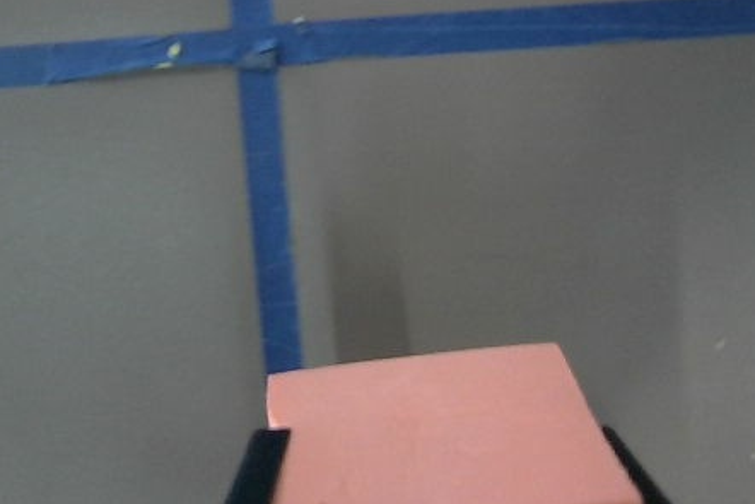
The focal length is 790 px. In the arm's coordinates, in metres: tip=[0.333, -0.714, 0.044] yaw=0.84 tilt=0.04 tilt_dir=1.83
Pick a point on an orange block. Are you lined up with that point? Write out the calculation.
Orange block: at (450, 470)
Spot straight below the gripper: (431, 469)
Error right in the picture ≈ 0.001 m
Error up in the picture ≈ 0.012 m
Picture right, in the arm's axes = (cos(yaw), sin(yaw)) = (cos(0.84), sin(0.84)) = (0.667, 0.745)
Picture up, in the arm's axes = (-sin(yaw), cos(yaw)) = (-0.745, 0.667)
Move = error right × picture right + error up × picture up = 0.001 × (0.667, 0.745) + 0.012 × (-0.745, 0.667) = (-0.008, 0.009) m
Goal = tip + move = (0.333, -0.714) + (-0.008, 0.009) = (0.325, -0.705) m
Distance to move = √((-0.008)² + 0.009²) = 0.012 m
Lined up (within 0.02 m)? 0.012 < 0.02, so yes
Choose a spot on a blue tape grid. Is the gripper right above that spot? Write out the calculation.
Blue tape grid: at (257, 45)
Spot straight below the gripper: (431, 469)
Error right in the picture ≈ -0.038 m
Error up in the picture ≈ 0.091 m
Picture right, in the arm's axes = (cos(yaw), sin(yaw)) = (cos(0.84), sin(0.84)) = (0.667, 0.745)
Picture up, in the arm's axes = (-sin(yaw), cos(yaw)) = (-0.745, 0.667)
Move = error right × picture right + error up × picture up = -0.038 × (0.667, 0.745) + 0.091 × (-0.745, 0.667) = (-0.093, 0.032) m
Goal = tip + move = (0.333, -0.714) + (-0.093, 0.032) = (0.240, -0.682) m
Distance to move = √((-0.093)² + 0.032²) = 0.098 m
Lined up (within 0.02 m)? 0.098 ≥ 0.02, so no
